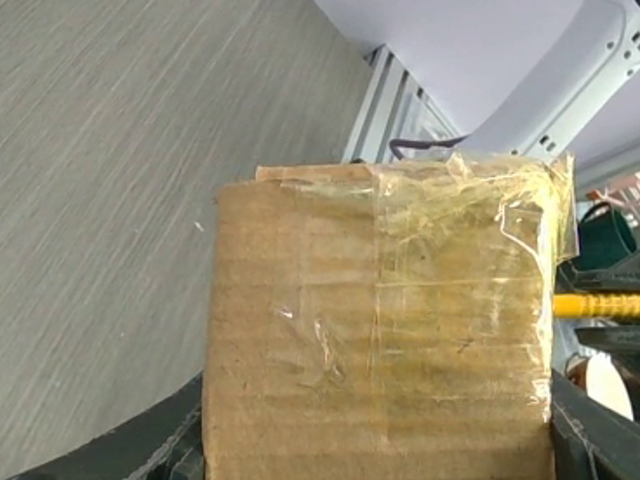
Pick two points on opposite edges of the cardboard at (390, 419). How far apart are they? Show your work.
True size ≈ 4.7 cm
Endpoints: (204, 414), (544, 424)
Apparent size = √((544 − 204)² + (424 − 414)²) = 340 px
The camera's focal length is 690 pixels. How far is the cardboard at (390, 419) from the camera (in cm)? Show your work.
Distance = focal length × true size / apparent size = 690 × 4.7 / 340 = 9.5 cm
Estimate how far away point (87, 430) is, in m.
0.40
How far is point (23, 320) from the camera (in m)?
0.39
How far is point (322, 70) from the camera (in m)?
0.71
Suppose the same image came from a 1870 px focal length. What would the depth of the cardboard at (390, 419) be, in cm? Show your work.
Distance = focal length × true size / apparent size = 1870 × 4.7 / 340 = 25.9 cm
